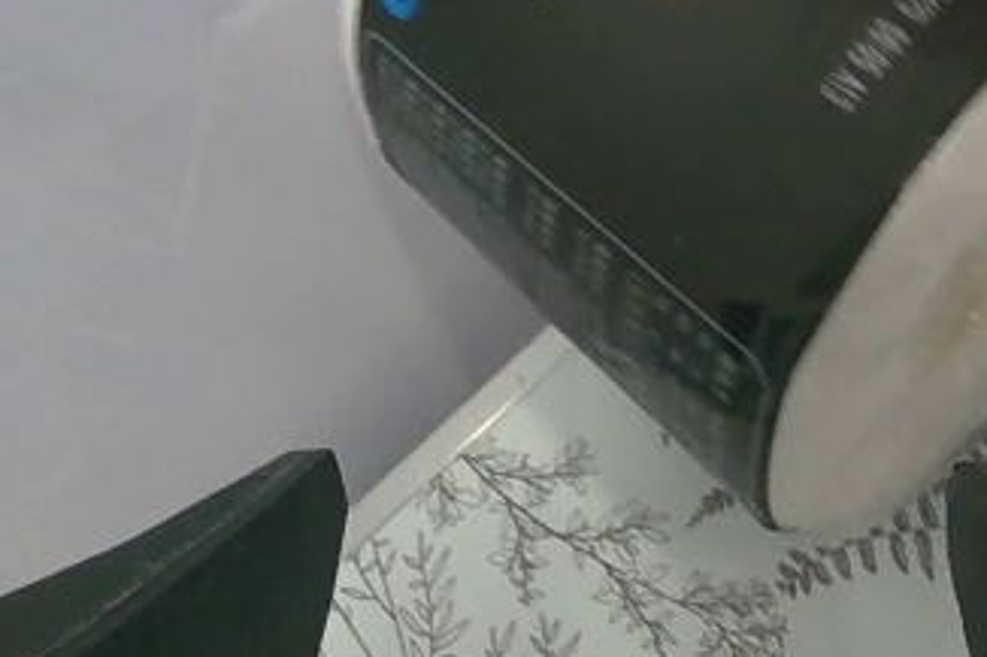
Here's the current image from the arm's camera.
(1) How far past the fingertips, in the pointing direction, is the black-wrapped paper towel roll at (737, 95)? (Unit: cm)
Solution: Approx. 3.2cm
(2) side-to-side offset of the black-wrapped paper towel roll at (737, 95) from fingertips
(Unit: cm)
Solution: 1.1cm right
